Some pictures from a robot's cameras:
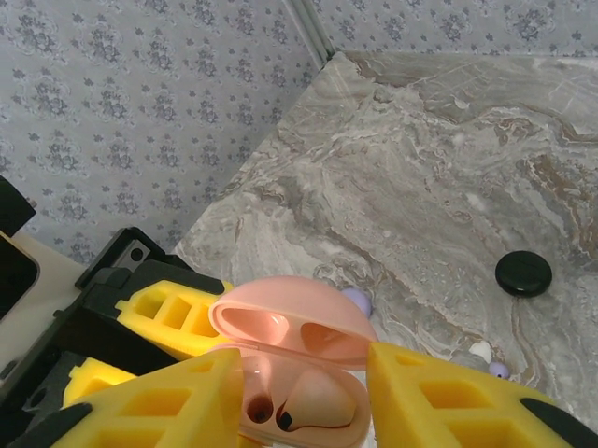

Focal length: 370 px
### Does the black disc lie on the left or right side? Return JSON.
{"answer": "right"}

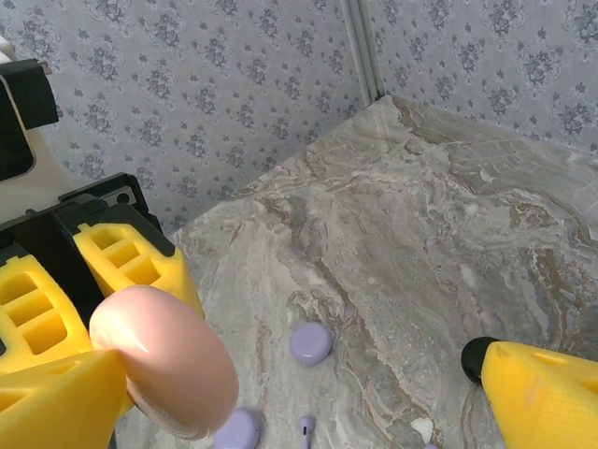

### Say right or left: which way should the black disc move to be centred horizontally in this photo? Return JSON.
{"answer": "left"}

